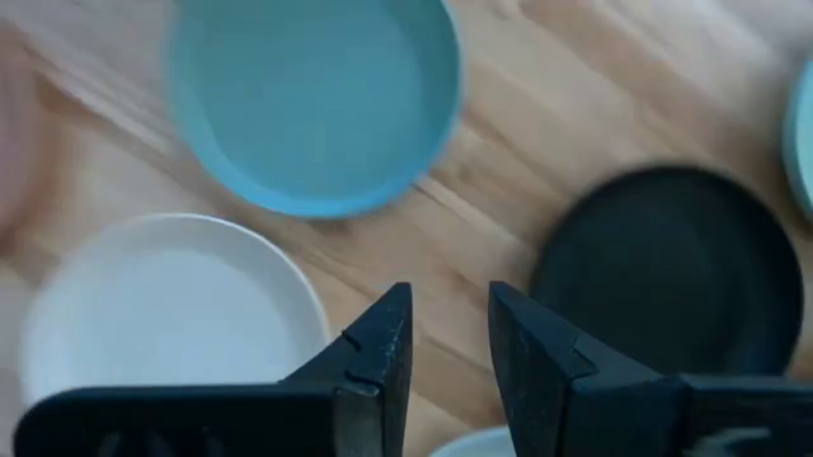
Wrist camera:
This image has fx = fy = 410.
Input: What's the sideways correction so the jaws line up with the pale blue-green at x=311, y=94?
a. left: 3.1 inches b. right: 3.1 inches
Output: a.
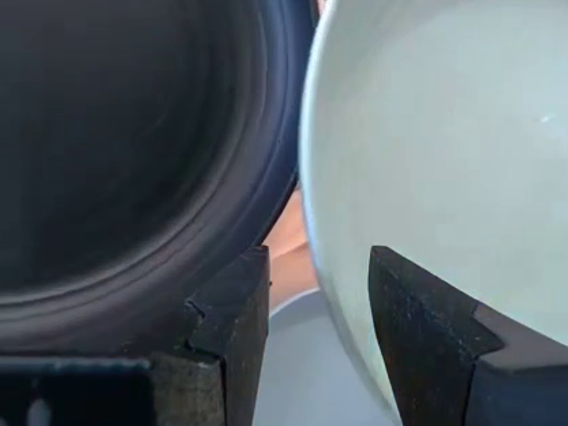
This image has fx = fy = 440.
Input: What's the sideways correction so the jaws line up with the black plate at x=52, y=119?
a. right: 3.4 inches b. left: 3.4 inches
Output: b.
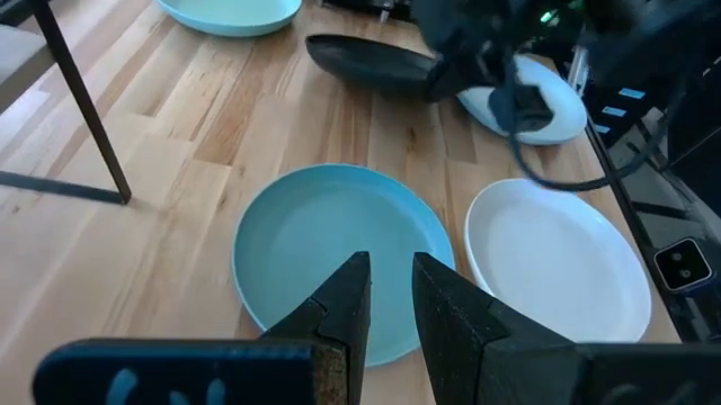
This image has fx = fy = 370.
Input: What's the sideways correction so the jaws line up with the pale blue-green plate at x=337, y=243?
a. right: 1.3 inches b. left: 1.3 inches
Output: b.
